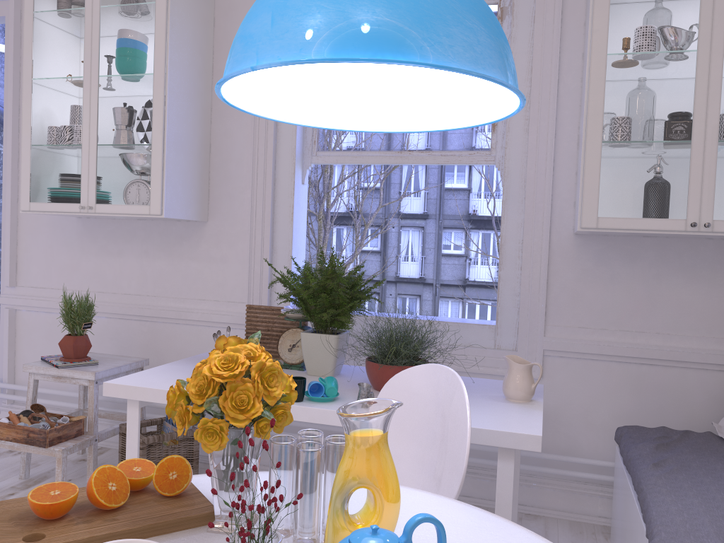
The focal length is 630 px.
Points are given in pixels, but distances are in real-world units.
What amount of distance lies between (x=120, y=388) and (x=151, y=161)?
1131 millimetres

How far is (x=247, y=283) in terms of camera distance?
10.5 ft

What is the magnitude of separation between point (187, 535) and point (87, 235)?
2738 mm

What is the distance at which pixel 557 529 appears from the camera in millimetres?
2606

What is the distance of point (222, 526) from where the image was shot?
3.65ft

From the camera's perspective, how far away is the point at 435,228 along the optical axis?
627 centimetres

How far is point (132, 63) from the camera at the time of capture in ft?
9.47

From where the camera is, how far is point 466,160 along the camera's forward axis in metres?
2.99

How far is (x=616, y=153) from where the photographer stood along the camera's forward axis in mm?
2310

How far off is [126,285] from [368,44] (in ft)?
9.30

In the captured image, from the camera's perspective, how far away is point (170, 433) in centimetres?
280

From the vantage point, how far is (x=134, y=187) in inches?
114

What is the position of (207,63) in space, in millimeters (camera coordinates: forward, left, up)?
(3163, 779, 1047)

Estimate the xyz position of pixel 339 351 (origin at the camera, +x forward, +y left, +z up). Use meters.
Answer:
(2.46, 0.09, -0.31)

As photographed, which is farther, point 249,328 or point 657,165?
point 249,328

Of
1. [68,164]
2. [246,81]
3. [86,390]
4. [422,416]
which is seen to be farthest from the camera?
[86,390]

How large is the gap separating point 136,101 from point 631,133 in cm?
212

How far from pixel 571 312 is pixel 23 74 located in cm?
283

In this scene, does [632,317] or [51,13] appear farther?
[51,13]

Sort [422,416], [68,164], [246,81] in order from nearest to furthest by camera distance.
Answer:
1. [246,81]
2. [422,416]
3. [68,164]

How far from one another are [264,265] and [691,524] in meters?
2.17

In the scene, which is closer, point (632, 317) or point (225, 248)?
point (632, 317)

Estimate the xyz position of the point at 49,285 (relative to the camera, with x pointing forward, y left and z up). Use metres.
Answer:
(3.54, 1.76, -0.08)
